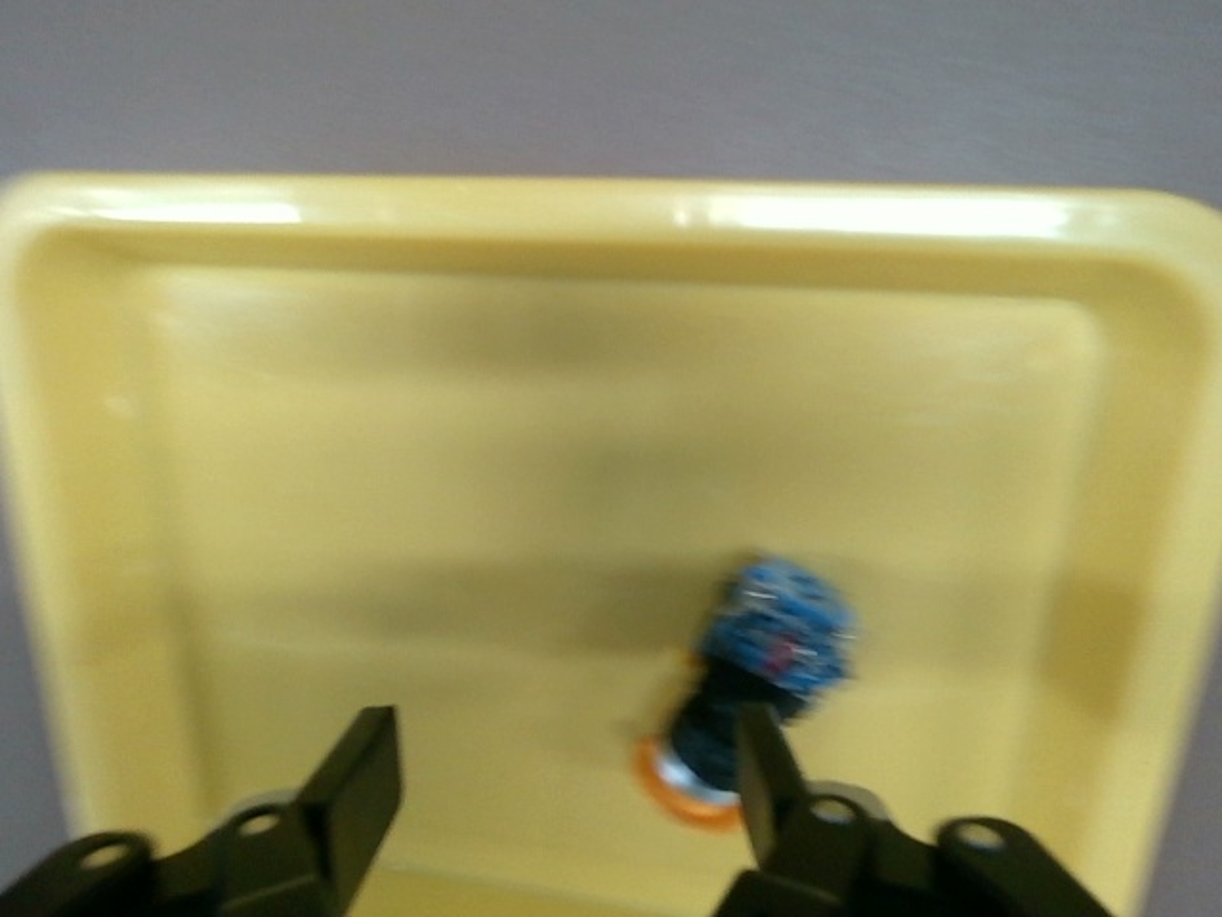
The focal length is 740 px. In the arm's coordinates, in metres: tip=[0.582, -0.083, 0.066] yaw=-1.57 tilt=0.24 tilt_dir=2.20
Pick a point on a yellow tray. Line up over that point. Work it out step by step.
Yellow tray: pixel (434, 447)
Going straight down, the gripper lands at: (622, 596)
Gap right in the picture ≈ -0.058 m
Gap up in the picture ≈ 0.046 m
Picture right, in the arm's axes = (cos(yaw), sin(yaw)) = (cos(-1.57), sin(-1.57)) = (0.001, -1.000)
Picture up, in the arm's axes = (-sin(yaw), cos(yaw)) = (1.000, 0.001)
Move = gap right · picture right + gap up · picture up = -0.058 · (0.001, -1.000) + 0.046 · (1.000, 0.001) = (0.046, 0.058) m
Target = tip + move = (0.582, -0.083) + (0.046, 0.058) = (0.628, -0.025) m
Length of the move = √(0.046² + 0.058²) = 0.074 m
Lined up already (within 0.02 m)? 0.074 ≥ 0.02, so no
